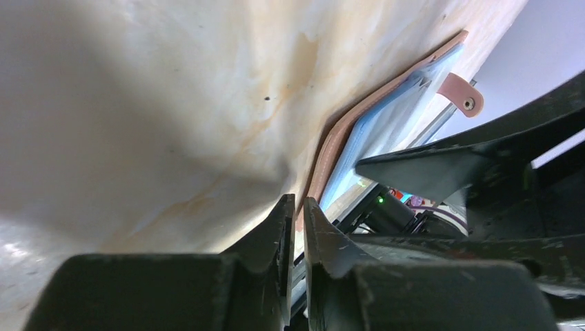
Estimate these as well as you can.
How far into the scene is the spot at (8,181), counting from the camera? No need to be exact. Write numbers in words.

five centimetres

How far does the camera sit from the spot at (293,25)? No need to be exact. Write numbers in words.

seven centimetres

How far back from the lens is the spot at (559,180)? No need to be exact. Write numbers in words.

fifteen centimetres

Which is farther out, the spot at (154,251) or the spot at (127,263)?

the spot at (154,251)

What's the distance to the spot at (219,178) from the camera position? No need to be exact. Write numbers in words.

nine centimetres

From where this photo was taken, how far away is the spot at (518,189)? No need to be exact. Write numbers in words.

sixteen centimetres

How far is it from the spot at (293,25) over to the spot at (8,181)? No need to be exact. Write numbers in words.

six centimetres

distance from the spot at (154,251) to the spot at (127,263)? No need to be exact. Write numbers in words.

seven centimetres

